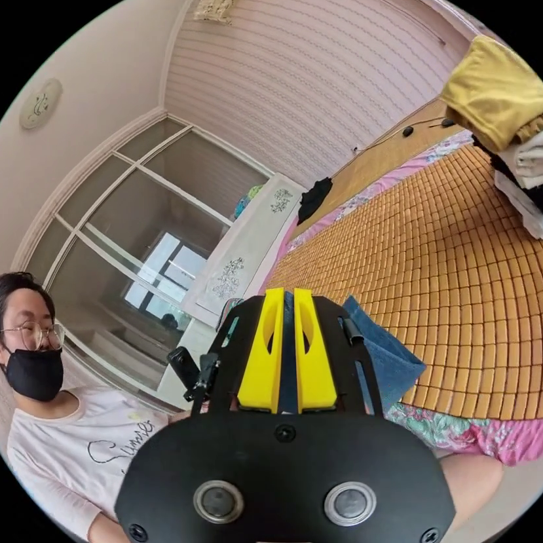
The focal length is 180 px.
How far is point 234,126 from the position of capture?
186.4 centimetres

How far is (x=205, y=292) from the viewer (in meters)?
1.632

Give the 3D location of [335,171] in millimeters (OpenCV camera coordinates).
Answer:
(708, -1174, 1892)

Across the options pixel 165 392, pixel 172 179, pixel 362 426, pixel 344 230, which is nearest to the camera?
pixel 362 426

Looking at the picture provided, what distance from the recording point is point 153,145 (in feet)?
5.843

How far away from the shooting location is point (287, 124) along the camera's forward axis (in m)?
1.630

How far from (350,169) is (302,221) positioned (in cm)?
69.4

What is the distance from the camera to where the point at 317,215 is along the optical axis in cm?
153.8

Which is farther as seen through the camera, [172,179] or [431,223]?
[172,179]

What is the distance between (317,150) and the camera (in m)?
1.773

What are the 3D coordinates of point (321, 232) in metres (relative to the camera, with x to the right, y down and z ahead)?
(0.329, -0.262, 1.191)

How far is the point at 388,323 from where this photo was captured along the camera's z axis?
0.389 m

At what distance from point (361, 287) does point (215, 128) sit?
2.582 meters

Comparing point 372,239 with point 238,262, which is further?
point 238,262

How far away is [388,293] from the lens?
44.3 cm

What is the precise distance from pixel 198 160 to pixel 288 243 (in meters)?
1.624

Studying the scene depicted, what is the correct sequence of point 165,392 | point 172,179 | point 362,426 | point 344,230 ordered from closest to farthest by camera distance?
point 362,426 < point 344,230 < point 165,392 < point 172,179

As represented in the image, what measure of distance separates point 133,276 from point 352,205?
190.8 centimetres

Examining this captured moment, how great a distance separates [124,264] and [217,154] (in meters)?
1.769

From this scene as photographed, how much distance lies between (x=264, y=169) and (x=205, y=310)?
6.169 ft

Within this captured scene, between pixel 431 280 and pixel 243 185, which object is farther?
pixel 243 185

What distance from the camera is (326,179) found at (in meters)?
1.838

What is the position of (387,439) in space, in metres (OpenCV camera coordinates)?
(0.033, 0.049, 0.032)
